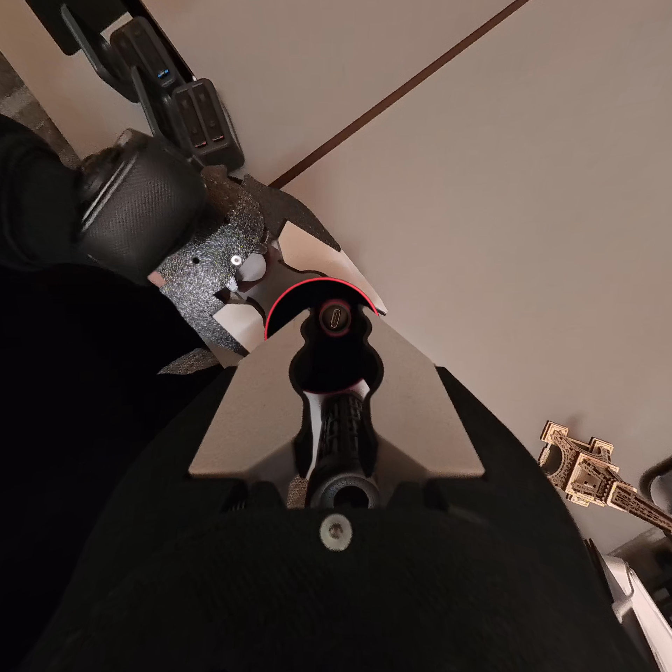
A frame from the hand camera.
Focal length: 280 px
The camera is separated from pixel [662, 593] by 12.3 inches.
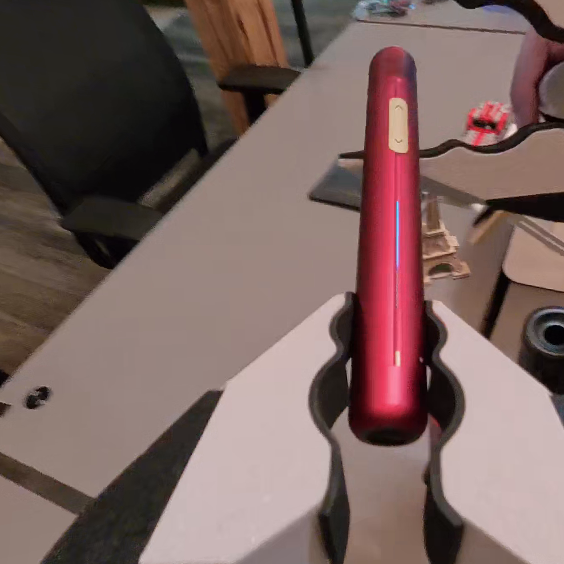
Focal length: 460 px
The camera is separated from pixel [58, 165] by 43.5 inches.
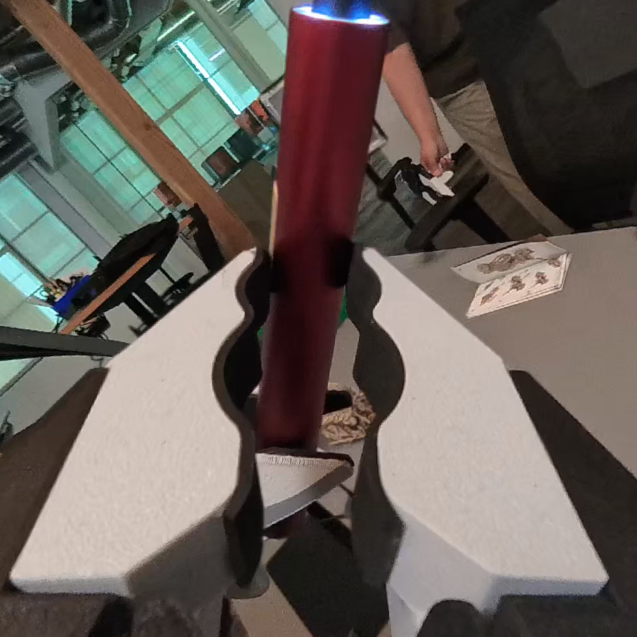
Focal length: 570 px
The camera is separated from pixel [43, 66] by 171.4 inches.
